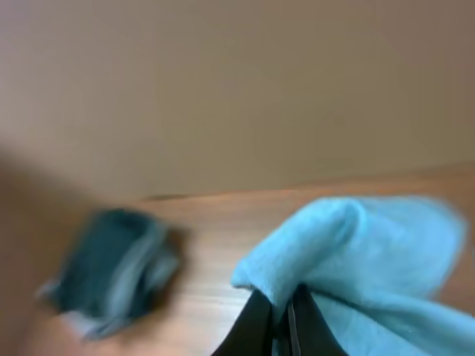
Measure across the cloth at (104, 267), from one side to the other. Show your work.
Physical size: about 20.9 cm
Edge pixels: (76, 246), (152, 302)
Apparent size = sqrt((152 - 76)^2 + (302 - 246)^2) = 94 px
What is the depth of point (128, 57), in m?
0.43
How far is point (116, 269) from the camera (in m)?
0.63
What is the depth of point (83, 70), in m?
0.47
